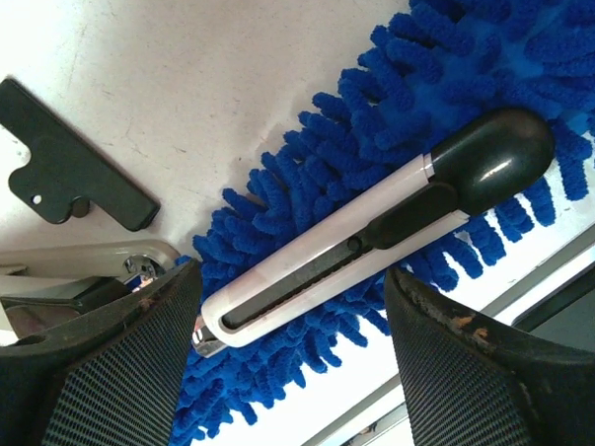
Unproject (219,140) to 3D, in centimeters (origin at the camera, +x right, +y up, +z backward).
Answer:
(-3.7, 3.9, -18.6)

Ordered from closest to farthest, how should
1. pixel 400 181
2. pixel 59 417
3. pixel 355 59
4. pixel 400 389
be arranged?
pixel 59 417, pixel 400 181, pixel 355 59, pixel 400 389

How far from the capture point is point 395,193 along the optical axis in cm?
13.3

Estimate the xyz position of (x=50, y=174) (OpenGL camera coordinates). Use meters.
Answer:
(-0.127, 0.025, -0.199)

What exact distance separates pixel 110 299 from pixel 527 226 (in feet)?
0.576

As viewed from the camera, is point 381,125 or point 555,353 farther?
point 381,125

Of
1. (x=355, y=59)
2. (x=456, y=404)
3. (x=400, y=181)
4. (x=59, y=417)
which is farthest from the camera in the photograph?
(x=355, y=59)

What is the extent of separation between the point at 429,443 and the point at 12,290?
7.81 inches

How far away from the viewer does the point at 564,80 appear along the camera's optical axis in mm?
122

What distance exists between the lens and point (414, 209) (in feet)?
0.429

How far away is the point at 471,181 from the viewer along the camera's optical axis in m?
0.124

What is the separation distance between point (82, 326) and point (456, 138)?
0.388ft

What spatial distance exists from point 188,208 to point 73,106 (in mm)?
77

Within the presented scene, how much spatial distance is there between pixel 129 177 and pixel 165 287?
0.361 ft

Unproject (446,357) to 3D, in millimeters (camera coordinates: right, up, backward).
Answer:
(35, -32, -91)

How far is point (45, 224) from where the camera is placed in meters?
0.230

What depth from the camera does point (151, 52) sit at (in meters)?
0.177

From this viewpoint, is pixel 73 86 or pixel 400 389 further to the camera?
pixel 400 389

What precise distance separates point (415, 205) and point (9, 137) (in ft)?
0.718

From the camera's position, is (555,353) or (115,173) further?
(115,173)

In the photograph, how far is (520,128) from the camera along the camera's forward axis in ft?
0.389

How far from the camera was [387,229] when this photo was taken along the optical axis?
0.443ft

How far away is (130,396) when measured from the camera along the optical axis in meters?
0.088
